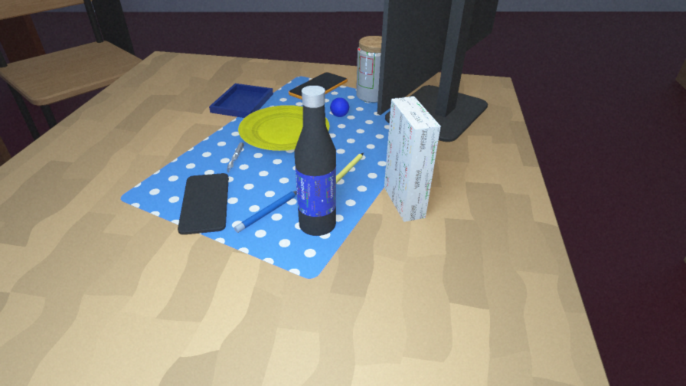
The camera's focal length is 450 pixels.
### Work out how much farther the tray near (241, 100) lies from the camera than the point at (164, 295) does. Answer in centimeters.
About 45.0 centimetres.

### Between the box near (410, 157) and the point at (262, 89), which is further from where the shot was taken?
The point at (262, 89).

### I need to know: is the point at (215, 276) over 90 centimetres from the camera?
Nope.

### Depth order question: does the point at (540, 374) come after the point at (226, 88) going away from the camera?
Nope.

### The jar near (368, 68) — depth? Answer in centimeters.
About 101.0 centimetres.

